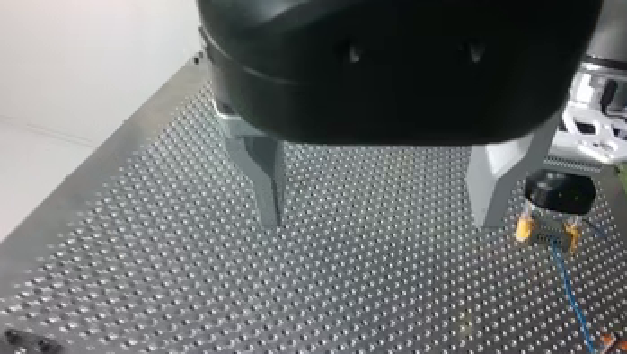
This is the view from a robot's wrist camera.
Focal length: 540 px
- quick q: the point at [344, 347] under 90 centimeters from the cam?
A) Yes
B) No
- A
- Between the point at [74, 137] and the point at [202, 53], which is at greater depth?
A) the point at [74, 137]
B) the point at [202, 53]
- A
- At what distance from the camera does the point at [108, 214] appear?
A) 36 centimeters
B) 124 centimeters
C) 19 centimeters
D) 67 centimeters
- D
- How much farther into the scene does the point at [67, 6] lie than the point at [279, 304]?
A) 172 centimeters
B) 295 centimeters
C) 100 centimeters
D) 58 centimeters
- C
